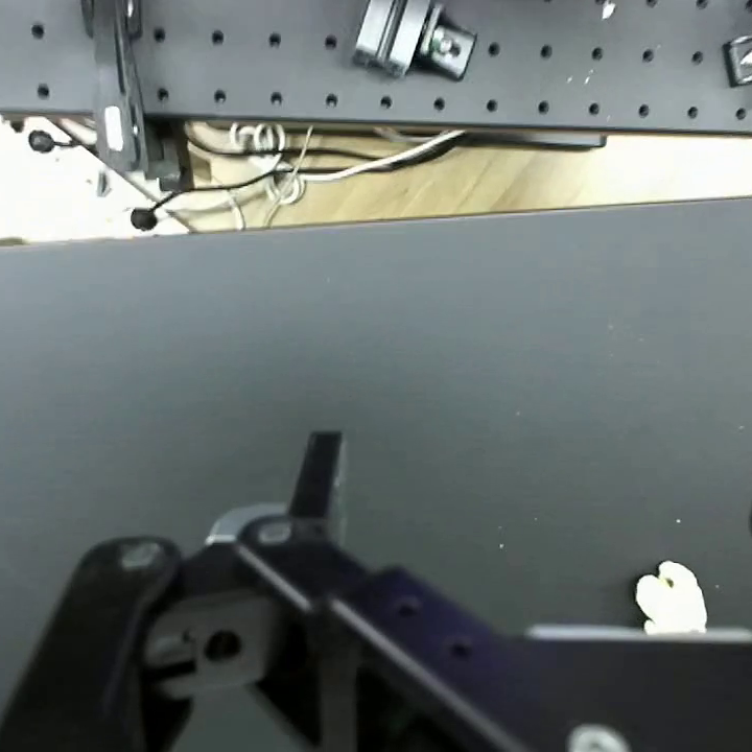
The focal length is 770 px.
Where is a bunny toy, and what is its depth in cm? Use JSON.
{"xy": [670, 600], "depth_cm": 52.5}
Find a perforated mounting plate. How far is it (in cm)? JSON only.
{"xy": [521, 90], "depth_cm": 44.1}
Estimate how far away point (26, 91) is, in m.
0.409
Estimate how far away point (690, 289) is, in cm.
48.6
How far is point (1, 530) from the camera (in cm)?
46.9
